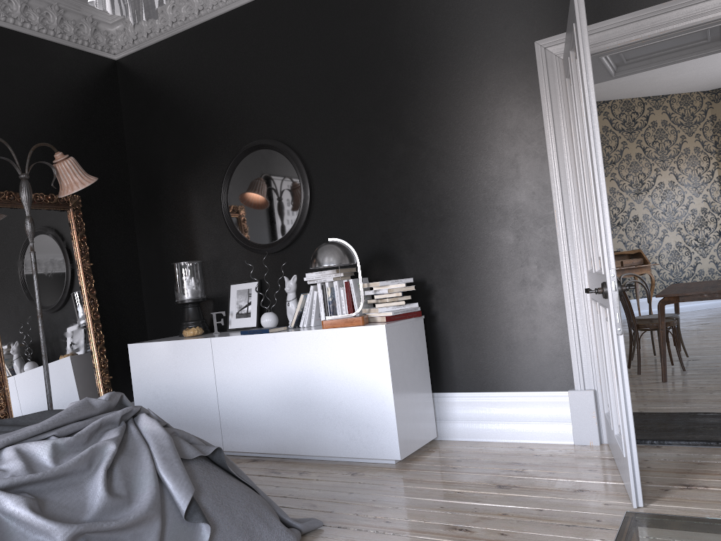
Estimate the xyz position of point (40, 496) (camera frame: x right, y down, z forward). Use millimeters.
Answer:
(-1100, 735, 2145)

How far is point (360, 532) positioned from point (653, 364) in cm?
454

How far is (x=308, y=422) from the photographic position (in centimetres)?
418

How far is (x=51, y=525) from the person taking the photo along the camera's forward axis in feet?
6.59

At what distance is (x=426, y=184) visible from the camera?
436 centimetres

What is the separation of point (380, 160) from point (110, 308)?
2.84m

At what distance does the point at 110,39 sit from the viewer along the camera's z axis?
5817 millimetres

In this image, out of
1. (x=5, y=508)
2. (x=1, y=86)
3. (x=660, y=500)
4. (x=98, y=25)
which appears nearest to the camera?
(x=5, y=508)

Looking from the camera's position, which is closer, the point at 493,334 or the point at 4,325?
the point at 493,334

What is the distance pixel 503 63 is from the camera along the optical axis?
4.03 meters

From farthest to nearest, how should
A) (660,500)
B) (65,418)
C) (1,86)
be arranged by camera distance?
1. (1,86)
2. (660,500)
3. (65,418)

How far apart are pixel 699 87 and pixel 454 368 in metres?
9.43

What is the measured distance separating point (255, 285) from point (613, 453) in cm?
298

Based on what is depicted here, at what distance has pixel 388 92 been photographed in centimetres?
447

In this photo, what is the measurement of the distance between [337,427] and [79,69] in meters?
3.98

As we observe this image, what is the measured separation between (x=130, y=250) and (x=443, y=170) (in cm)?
316

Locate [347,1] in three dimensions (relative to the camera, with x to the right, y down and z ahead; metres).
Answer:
(-0.10, -2.07, 4.60)

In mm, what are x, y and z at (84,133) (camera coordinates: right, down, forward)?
(-2451, -1325, 5537)

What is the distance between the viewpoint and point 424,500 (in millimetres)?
3230

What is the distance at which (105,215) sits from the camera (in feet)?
18.5

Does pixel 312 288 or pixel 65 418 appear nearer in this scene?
pixel 65 418

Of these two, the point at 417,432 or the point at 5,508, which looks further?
the point at 417,432

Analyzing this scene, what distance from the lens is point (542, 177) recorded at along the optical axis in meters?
3.95
